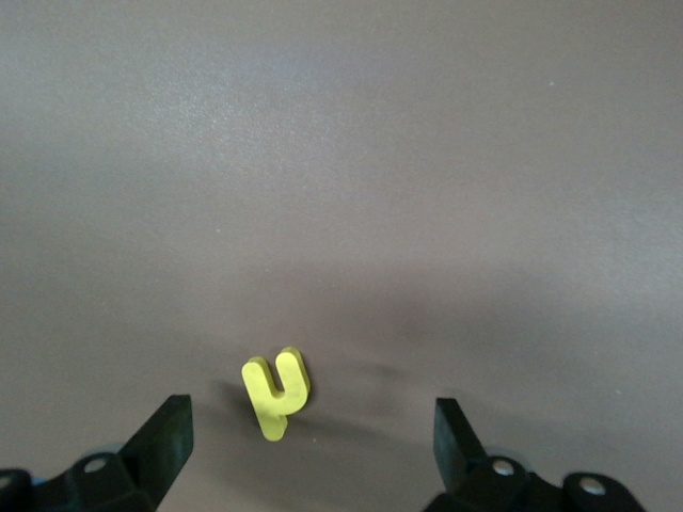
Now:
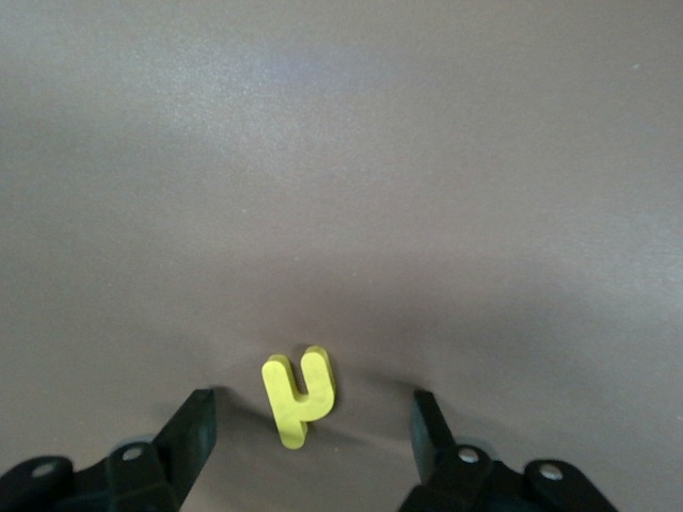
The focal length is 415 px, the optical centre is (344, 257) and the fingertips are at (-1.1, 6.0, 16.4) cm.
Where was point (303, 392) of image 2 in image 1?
[280, 389]
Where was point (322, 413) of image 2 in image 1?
[298, 407]
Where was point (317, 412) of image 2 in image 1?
[293, 406]
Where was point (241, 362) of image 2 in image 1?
[224, 363]
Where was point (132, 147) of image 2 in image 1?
[117, 180]
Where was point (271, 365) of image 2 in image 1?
[250, 366]
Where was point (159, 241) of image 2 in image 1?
[145, 262]
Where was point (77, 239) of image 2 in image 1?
[72, 264]
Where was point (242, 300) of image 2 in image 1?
[222, 309]
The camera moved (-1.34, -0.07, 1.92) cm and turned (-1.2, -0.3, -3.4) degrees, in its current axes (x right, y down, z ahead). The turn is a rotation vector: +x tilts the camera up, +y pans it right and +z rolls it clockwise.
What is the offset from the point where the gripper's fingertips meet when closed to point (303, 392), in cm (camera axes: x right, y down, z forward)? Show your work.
Match in image 1: (280, 389)
Lens distortion: small
With the camera's turn undone = (280, 389) rotated by (1.2, 0.3, 3.4) degrees = (275, 375)
Parallax in x = 275 - 303 = -28 px
Pixels from centre = 275 - 344 = -69 px
Depth = (focal length × move right - pixels from centre × move ahead) / parallax = (415 × (-1.34) - (-69) × 1.92) / (-28) = (-556.1 - (-132.48)) / (-28) = -423.62 / (-28) = 15.1 cm
Right of the camera = (x - centre x) × depth / focal length = (303 - 344) × 15.1 / 415 = -1.5 cm
Down from the camera = (y - centre y) × depth / focal length = (392 - 257) × 15.1 / 415 = 4.9 cm
Offset = (right, down, depth) - fingertips = (-1.5, 4.9, 15.1) - (-1.1, 6.0, 16.4) = (-0.4, -1.1, -1.3) cm
Would closing now pinch that exact spot? maybe
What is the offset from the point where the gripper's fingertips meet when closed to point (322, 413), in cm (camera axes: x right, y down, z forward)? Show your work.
Match in image 1: (298, 407)
Lens distortion: small
With the camera's turn undone = (298, 407) rotated by (1.2, 0.3, 3.4) degrees = (292, 394)
Parallax in x = 292 - 322 = -30 px
Pixels from centre = 292 - 344 = -52 px
Depth = (focal length × move right - pixels from centre × move ahead) / parallax = (415 × (-1.34) - (-52) × 1.92) / (-30) = (-556.1 - (-99.84)) / (-30) = -456.26 / (-30) = 15.2 cm
Right of the camera = (x - centre x) × depth / focal length = (322 - 344) × 15.2 / 415 = -0.8 cm
Down from the camera = (y - centre y) × depth / focal length = (413 - 257) × 15.2 / 415 = 5.7 cm
Offset = (right, down, depth) - fingertips = (-0.8, 5.7, 15.2) - (-1.1, 6.0, 16.4) = (0.3, -0.3, -1.2) cm
Would closing now pinch that exact spot? yes
